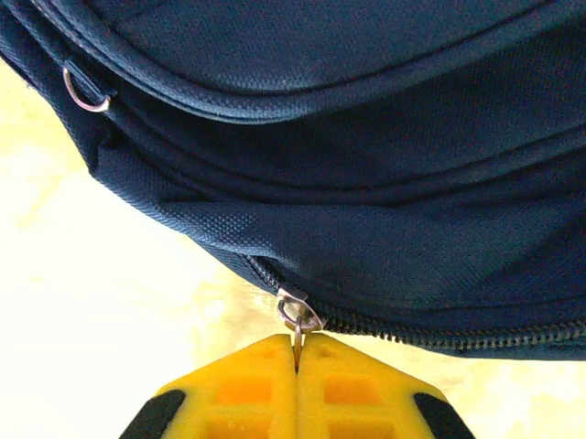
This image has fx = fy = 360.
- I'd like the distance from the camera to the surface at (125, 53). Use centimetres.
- 10.2 centimetres.
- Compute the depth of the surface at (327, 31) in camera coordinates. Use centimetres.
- 9.8 centimetres.
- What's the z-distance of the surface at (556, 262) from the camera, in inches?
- 4.8 inches.
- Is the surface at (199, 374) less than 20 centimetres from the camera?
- Yes.
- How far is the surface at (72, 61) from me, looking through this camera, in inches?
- 4.4 inches.
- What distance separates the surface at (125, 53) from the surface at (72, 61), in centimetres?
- 2.3 centimetres.
